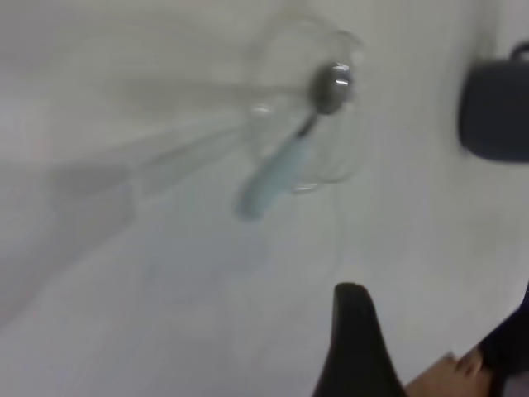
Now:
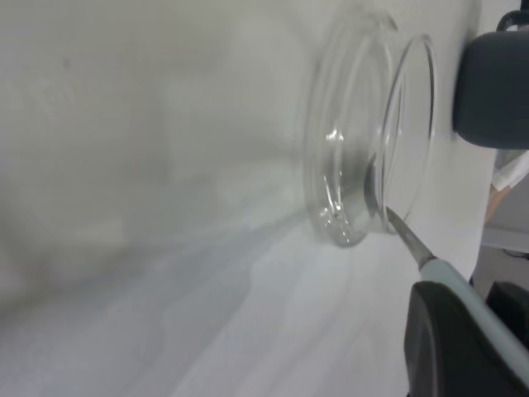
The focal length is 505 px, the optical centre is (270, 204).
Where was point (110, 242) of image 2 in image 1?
[111, 137]
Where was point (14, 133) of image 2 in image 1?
[61, 62]
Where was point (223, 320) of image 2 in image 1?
[194, 221]
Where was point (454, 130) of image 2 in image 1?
[462, 144]
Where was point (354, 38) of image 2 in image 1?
[322, 46]
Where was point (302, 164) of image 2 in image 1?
[268, 129]
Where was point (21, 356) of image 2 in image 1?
[54, 183]
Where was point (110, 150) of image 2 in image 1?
[114, 83]
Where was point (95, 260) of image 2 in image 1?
[101, 145]
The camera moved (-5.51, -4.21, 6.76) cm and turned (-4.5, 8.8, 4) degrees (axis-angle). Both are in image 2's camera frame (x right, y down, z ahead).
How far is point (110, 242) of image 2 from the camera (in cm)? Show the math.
Same point in image 1: (111, 137)
Lens distortion: small
Corrected for the turn = (111, 137) rotated by (4.5, -8.8, -4) degrees = (12, 105)
Disparity in y = 105 − 242 = -137 px
Pixels from centre = 105 − 204 = -99 px
Depth = (focal length × move down − pixels from centre × move ahead) ÷ disparity = (505 × (-4.21) − (-99) × 6.76) ÷ (-137) = (-2126.05 − (-669.24)) ÷ (-137) = -1456.81 ÷ (-137) = 10.6 cm
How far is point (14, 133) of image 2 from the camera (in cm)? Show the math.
Same point in image 1: (61, 62)
Lens distortion: small
Corrected for the turn = (61, 62) rotated by (4.5, -8.8, -4) degrees = (-56, 24)
Disparity in y = 24 − 133 = -109 px
Pixels from centre = 24 − 204 = -180 px
Depth = (focal length × move down − pixels from centre × move ahead) ÷ disparity = (505 × (-4.21) − (-180) × 6.76) ÷ (-109) = (-2126.05 − (-1216.8)) ÷ (-109) = -909.25 ÷ (-109) = 8.3 cm
